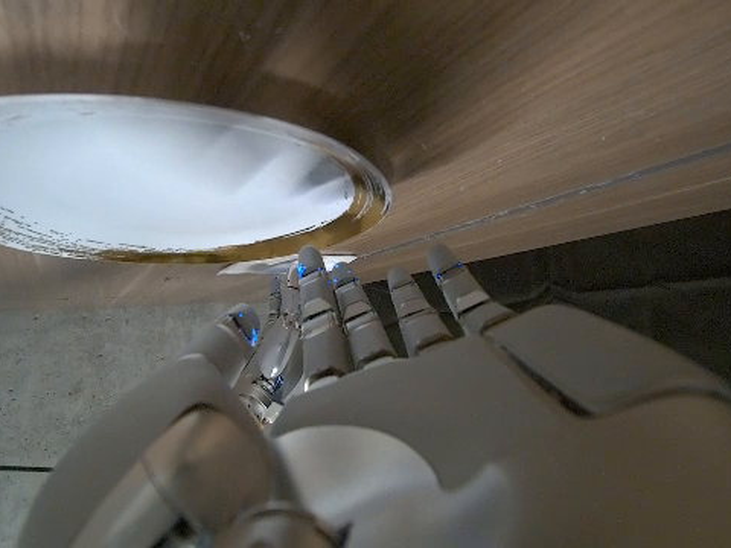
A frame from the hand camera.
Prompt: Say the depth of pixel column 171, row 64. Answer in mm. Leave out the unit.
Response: 106

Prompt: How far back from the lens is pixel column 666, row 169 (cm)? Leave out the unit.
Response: 27.4

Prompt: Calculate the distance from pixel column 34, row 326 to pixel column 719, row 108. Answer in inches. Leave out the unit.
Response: 44.0

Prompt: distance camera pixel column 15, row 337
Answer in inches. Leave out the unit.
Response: 27.5

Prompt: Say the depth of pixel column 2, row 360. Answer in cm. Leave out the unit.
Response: 67.9

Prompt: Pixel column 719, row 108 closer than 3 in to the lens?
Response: Nope

